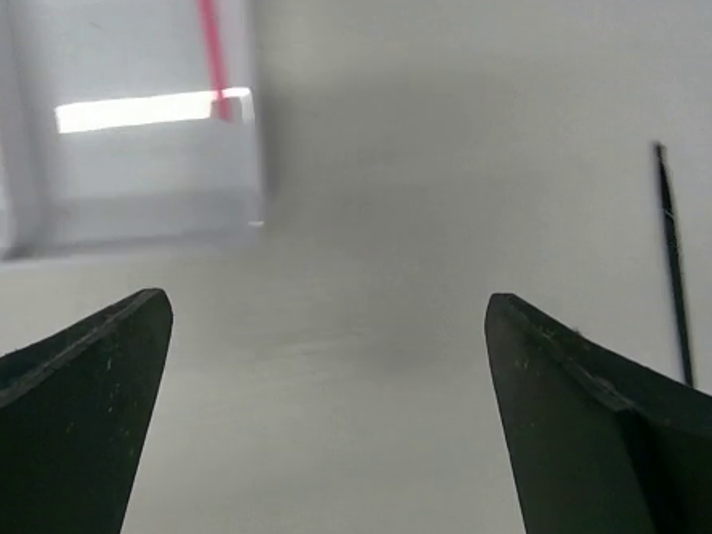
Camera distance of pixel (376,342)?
Maybe 29.2 cm.

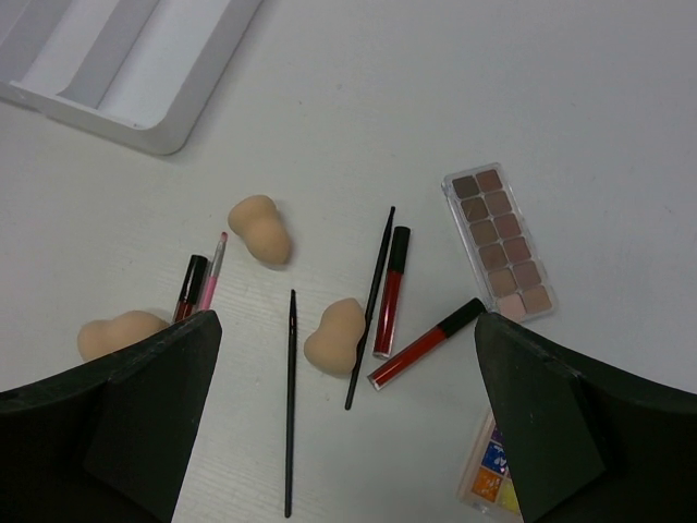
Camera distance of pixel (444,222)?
Maybe 35.0 cm.

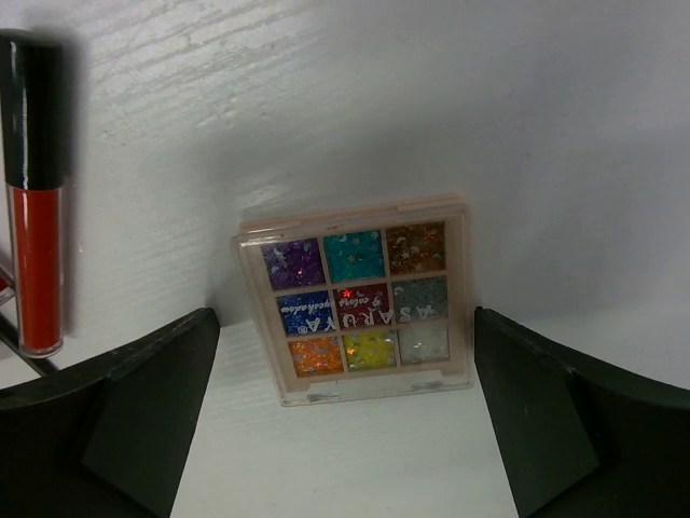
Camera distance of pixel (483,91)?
Maybe 10.8 cm.

